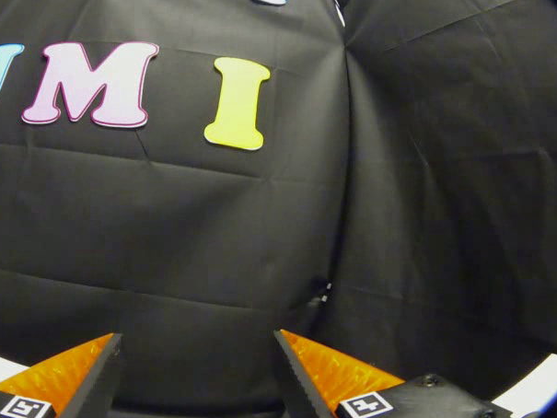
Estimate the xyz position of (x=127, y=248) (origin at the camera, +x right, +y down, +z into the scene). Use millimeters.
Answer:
(-391, 121, 715)

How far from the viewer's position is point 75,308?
0.634 metres

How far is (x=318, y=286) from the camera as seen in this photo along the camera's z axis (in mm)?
971

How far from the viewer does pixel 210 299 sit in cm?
79.2

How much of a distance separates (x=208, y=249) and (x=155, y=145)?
0.368m

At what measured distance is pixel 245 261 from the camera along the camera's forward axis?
845mm

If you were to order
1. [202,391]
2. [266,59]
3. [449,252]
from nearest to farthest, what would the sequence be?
[449,252]
[202,391]
[266,59]

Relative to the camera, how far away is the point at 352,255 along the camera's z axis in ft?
3.131

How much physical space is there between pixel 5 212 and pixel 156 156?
48.1cm

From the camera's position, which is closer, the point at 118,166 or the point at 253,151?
the point at 118,166

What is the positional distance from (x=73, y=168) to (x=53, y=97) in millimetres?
284

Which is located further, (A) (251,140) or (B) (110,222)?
(A) (251,140)

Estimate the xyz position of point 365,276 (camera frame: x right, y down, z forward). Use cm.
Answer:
(27.5, 23.2, 89.0)

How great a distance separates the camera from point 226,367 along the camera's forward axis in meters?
0.806

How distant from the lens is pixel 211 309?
0.792m

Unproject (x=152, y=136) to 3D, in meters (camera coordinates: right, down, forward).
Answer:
(-0.345, -0.237, 0.772)

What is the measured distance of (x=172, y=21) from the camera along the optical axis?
847 mm

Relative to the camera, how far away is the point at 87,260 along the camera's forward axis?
2.186 feet

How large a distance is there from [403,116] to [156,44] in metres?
0.846

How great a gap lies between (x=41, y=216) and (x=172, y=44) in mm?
764

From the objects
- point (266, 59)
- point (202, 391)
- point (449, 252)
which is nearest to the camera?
point (449, 252)

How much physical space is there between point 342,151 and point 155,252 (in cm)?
72.6

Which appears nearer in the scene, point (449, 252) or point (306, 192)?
point (449, 252)
